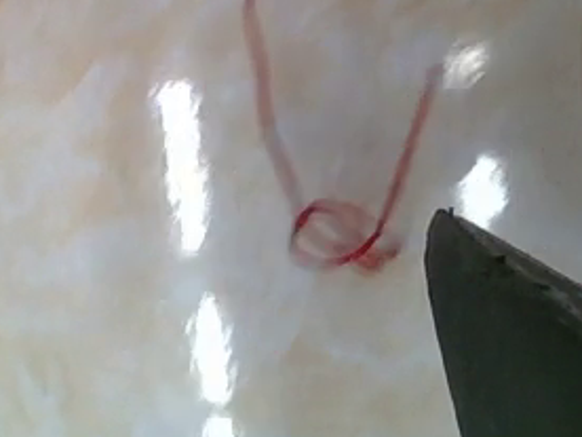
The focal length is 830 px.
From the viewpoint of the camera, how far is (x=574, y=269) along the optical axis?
0.202m

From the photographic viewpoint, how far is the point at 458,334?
0.456 feet

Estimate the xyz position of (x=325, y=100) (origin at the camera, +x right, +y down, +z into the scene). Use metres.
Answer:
(0.009, -0.031, 0.218)

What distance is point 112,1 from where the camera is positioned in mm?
239

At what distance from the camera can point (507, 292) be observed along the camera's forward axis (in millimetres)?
118

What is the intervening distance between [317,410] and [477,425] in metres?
0.111

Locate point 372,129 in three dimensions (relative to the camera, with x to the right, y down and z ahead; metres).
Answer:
(0.021, -0.023, 0.215)

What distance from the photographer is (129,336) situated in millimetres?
261

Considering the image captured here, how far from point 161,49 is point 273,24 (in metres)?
0.037

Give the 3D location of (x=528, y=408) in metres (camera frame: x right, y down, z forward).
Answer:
(0.030, 0.024, 0.113)

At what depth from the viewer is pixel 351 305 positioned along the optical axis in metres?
0.227

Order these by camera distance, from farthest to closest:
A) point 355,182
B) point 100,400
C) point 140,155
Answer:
point 100,400 → point 140,155 → point 355,182

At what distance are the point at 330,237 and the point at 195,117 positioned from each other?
0.051m

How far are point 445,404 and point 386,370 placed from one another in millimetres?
17

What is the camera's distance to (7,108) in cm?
26.4

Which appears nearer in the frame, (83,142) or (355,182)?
(355,182)

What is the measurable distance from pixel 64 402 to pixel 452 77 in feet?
0.547

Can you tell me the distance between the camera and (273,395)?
0.243 meters

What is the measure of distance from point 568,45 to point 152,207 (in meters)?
0.124

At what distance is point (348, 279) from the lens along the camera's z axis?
0.226m

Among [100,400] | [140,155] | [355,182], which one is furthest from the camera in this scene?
[100,400]

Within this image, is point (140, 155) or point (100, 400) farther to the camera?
point (100, 400)
